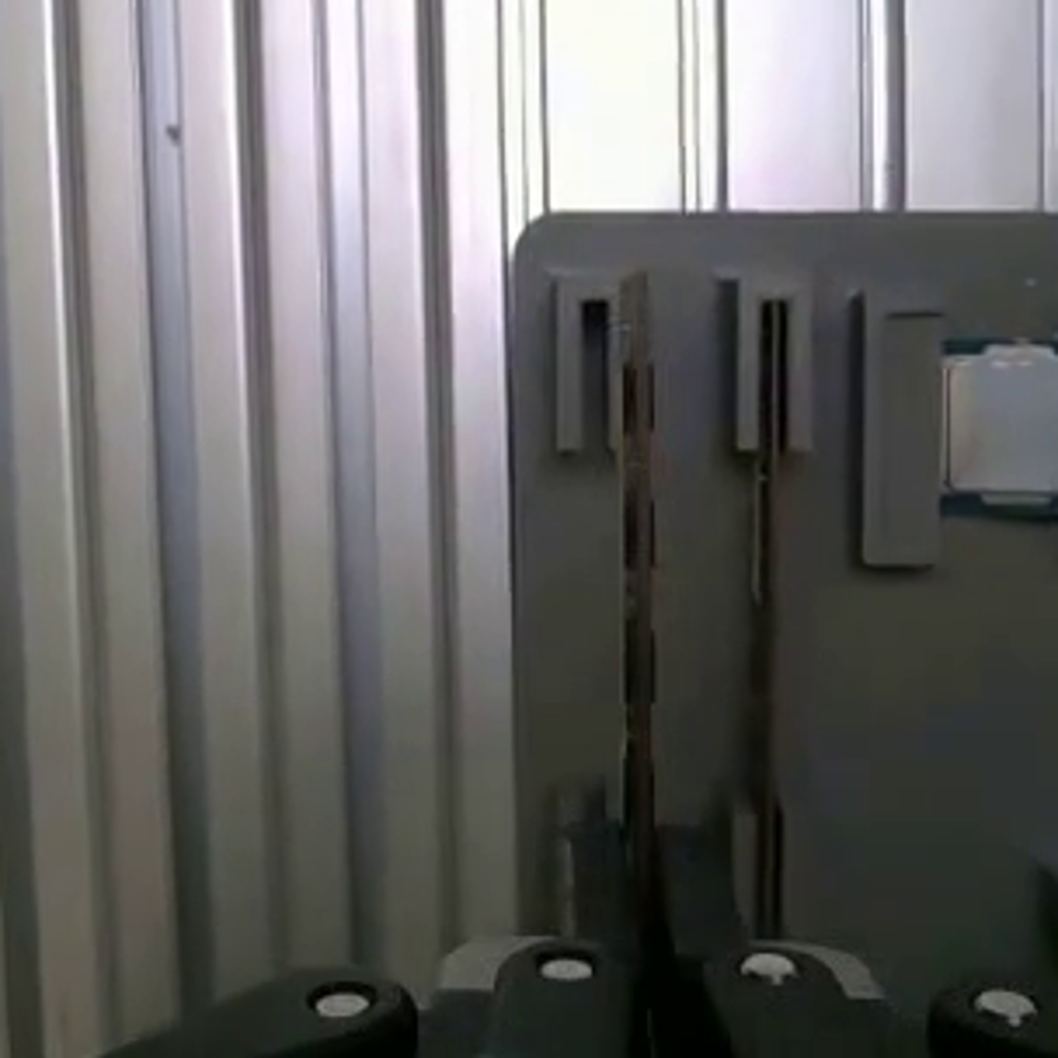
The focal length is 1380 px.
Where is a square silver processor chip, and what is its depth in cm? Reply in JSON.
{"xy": [1028, 405], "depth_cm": 28.7}
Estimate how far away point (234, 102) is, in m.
0.299
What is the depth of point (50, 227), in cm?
30.0
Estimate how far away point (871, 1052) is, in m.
0.097
